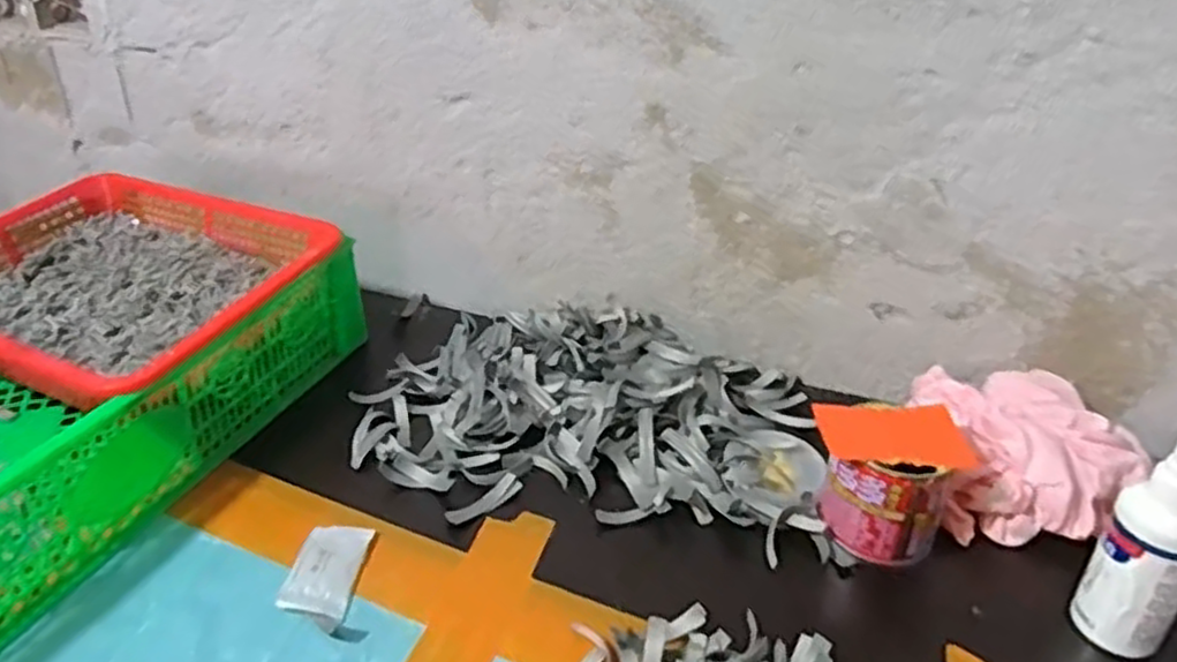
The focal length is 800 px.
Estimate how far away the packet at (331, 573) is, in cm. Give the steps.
Edge pixels: (372, 528), (322, 629)
Actual span ≈ 6.7 cm
Span in the image = sqrt((372 - 322)^2 + (629 - 528)^2) = 113 px
Depth = focal length * actual span / span in the image = 800 * 6.7 / 113 = 47.4 cm
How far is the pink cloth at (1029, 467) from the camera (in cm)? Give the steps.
Edge pixels: (910, 390), (1152, 465)
Actual span ≈ 16.4 cm
Span in the image = sqrt((1152 - 910)^2 + (465 - 390)^2) = 253 px
Depth = focal length * actual span / span in the image = 800 * 16.4 / 253 = 51.9 cm
